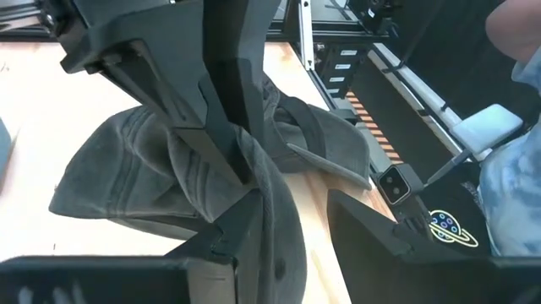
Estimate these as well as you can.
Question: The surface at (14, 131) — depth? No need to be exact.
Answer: 36 centimeters

